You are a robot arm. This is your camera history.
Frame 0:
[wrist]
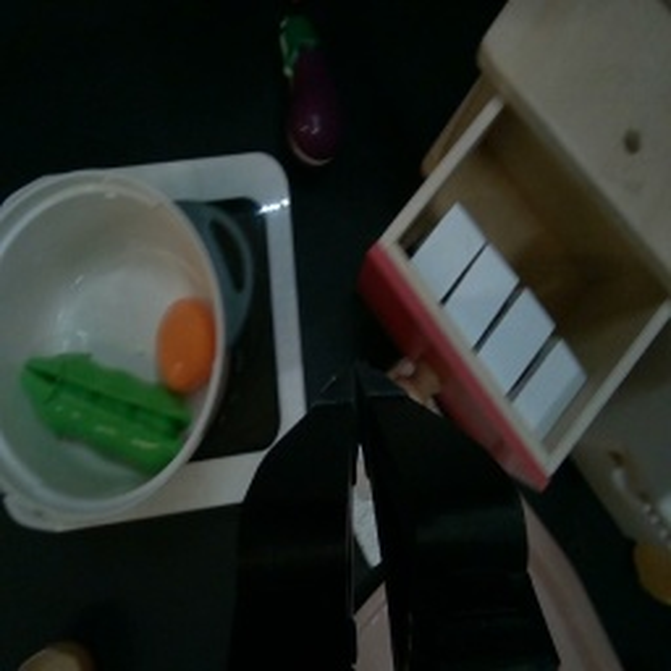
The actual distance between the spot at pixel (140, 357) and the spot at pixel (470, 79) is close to 0.276 metres.
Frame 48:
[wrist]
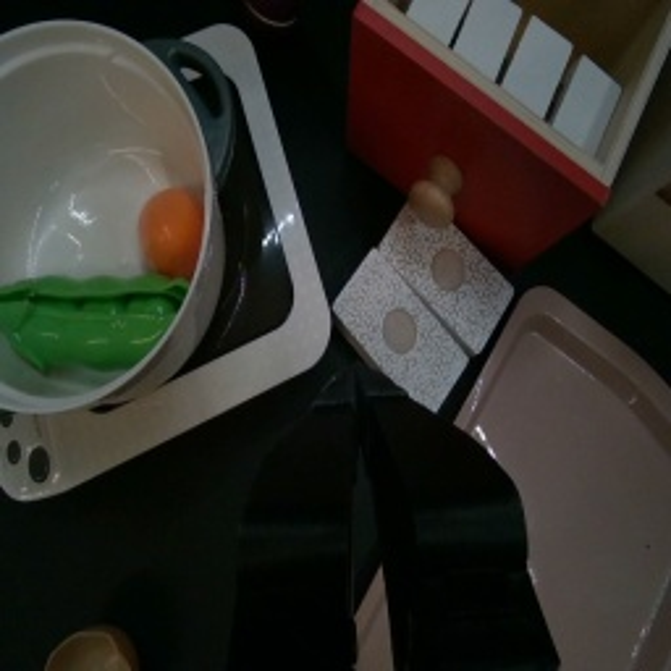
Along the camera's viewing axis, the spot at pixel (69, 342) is 0.196 metres out.
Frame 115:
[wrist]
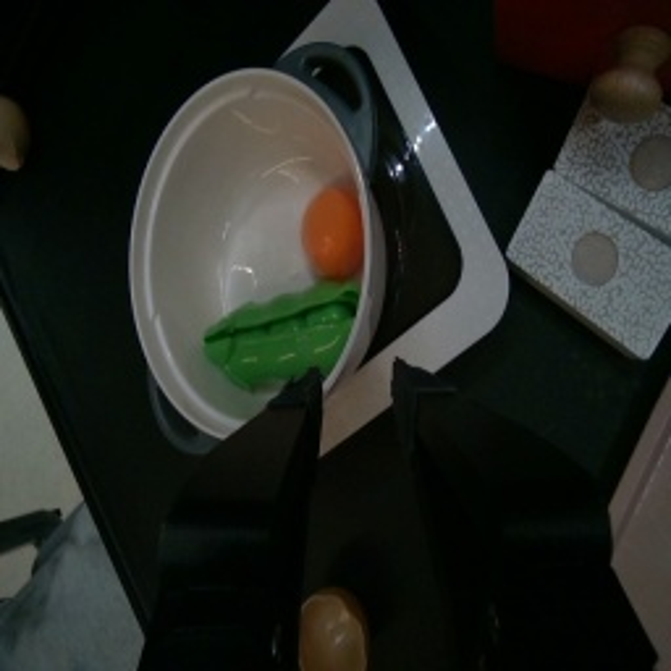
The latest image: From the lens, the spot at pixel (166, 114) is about 0.294 metres away.
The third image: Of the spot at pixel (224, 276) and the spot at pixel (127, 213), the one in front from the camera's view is the spot at pixel (224, 276).
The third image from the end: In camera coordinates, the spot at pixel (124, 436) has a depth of 0.223 metres.
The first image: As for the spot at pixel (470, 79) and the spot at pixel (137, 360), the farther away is the spot at pixel (470, 79).
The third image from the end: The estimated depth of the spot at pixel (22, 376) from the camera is 0.224 metres.
